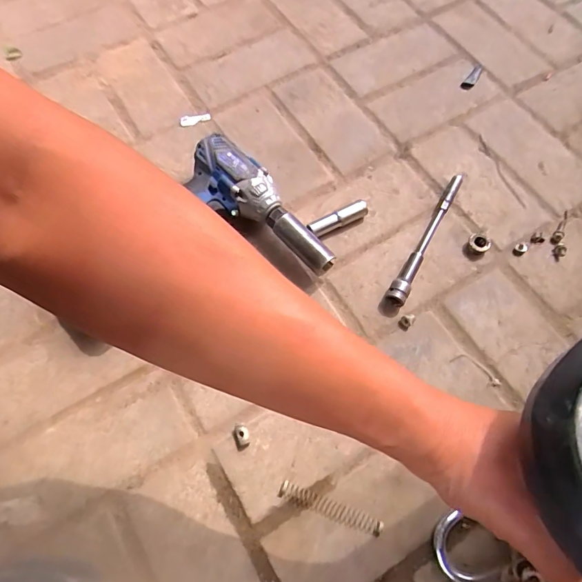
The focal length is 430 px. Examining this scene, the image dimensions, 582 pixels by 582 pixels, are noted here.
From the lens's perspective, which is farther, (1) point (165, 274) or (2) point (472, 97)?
(2) point (472, 97)

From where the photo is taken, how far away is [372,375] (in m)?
0.222

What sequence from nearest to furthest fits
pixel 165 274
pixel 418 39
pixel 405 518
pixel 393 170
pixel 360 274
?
pixel 165 274 < pixel 405 518 < pixel 360 274 < pixel 393 170 < pixel 418 39

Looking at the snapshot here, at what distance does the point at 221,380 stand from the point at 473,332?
0.361 metres

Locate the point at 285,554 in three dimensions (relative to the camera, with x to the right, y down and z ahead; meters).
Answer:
(-0.005, 0.249, 0.409)

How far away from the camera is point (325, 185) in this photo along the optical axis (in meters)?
0.565

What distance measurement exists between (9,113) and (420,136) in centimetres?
52.7

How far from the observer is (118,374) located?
0.474m

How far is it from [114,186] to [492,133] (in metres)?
0.555

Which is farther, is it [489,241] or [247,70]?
[247,70]

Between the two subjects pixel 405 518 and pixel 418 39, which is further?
pixel 418 39

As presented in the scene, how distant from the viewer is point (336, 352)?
0.217 metres

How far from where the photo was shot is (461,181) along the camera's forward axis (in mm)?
553

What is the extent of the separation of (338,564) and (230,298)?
1.089ft

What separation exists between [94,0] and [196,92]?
296 mm

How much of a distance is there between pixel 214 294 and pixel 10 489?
390mm

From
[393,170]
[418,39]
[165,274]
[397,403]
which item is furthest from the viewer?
[418,39]

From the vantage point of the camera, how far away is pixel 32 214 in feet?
0.596

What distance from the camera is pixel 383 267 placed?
52.1cm

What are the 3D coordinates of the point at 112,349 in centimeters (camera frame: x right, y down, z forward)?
(-20.1, 6.5, 48.5)

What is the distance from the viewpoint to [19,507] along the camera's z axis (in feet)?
1.395

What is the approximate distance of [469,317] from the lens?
19.58 inches

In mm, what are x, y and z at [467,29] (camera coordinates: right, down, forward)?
(263, -391, 647)
